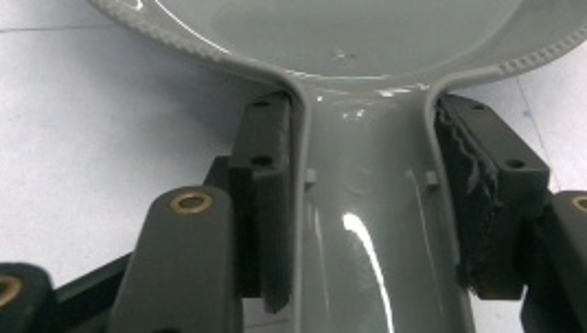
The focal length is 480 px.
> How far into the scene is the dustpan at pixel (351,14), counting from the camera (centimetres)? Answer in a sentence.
The camera is separated from the dustpan at pixel (351,14) by 13.9 cm.
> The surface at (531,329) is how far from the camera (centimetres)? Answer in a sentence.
The depth of the surface at (531,329) is 7.6 cm.
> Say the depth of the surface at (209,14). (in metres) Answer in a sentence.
The camera sees the surface at (209,14) at a depth of 0.133 m.
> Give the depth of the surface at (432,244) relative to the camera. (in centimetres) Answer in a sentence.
The distance between the lens and the surface at (432,244) is 8.9 cm.
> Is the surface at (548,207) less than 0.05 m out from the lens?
no
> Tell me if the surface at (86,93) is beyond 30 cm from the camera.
no
